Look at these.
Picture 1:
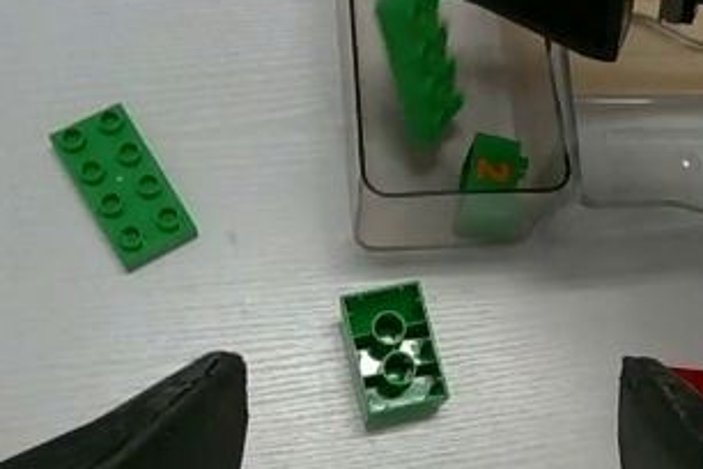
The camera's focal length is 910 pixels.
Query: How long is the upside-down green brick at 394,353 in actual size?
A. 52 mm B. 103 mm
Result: A
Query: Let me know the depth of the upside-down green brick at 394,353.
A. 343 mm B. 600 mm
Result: A
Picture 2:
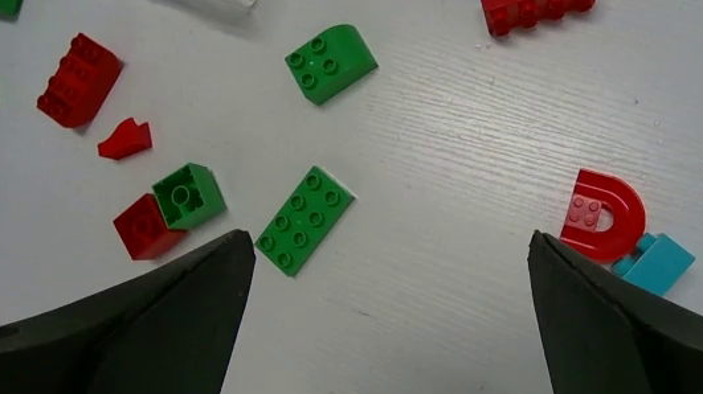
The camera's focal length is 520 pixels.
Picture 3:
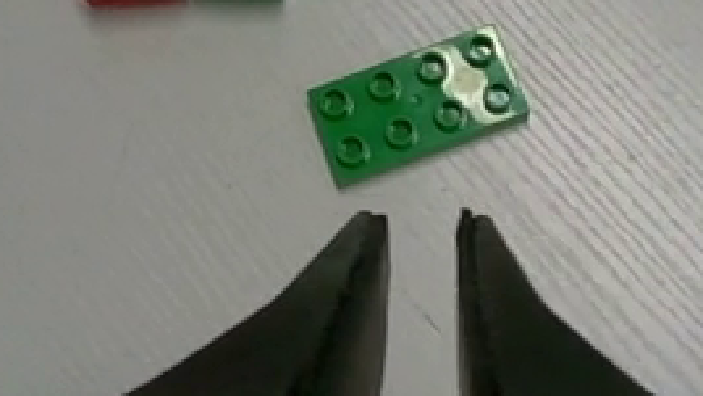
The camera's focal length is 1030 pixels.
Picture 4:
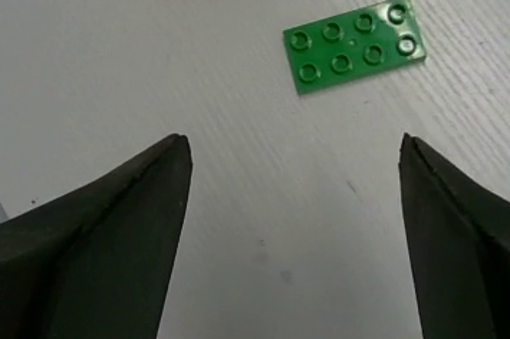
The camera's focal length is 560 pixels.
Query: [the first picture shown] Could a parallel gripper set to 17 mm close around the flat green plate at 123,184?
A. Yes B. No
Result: B
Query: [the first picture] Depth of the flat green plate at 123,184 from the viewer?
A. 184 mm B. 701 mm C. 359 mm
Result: C
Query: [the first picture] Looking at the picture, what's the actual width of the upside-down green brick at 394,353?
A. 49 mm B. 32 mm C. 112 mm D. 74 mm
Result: B
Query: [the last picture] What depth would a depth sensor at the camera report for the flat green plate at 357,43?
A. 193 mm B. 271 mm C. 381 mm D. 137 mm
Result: B
